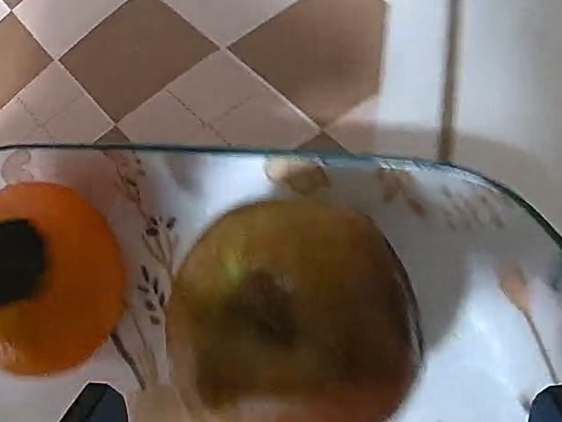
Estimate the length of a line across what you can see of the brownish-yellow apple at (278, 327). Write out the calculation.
Physical size ≈ 5.7 cm
Edges: (167, 344), (416, 308)
Apparent size = √((416 - 167)² + (344 - 308)²) = 252 px
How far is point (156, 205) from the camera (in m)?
0.183
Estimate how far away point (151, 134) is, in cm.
20.4
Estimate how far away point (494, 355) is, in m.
0.157
